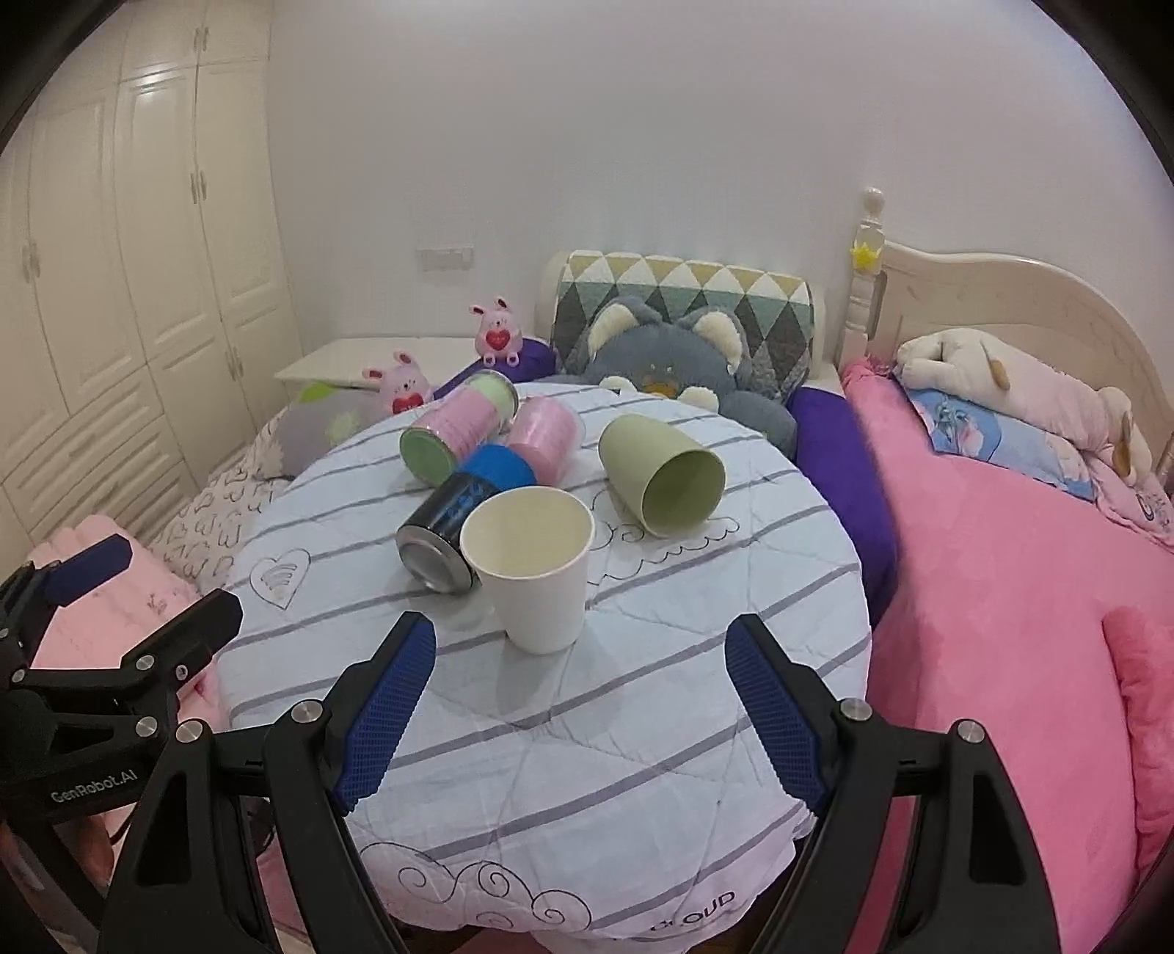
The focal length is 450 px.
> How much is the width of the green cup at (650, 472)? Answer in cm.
7.2 centimetres
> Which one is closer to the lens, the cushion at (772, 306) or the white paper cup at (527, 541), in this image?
The white paper cup
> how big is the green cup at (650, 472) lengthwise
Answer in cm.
11.5 centimetres
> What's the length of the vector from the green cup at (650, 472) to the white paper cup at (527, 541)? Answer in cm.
10.5 centimetres
